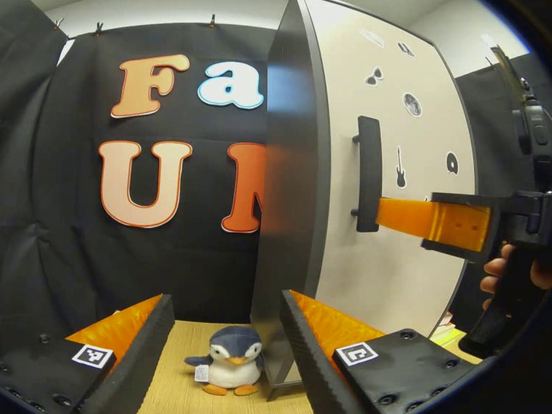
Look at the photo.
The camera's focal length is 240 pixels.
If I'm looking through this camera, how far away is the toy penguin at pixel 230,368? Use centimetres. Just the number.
34.6

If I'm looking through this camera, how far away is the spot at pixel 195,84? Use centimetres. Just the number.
64.5

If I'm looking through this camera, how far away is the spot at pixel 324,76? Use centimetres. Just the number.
26.2

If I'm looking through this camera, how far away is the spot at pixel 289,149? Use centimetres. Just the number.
37.9

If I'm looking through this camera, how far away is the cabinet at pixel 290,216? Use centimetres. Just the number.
35.9

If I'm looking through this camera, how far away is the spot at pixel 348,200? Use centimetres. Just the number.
27.5

